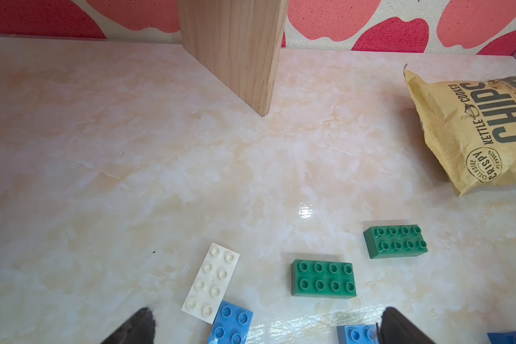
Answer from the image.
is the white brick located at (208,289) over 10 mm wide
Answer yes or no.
yes

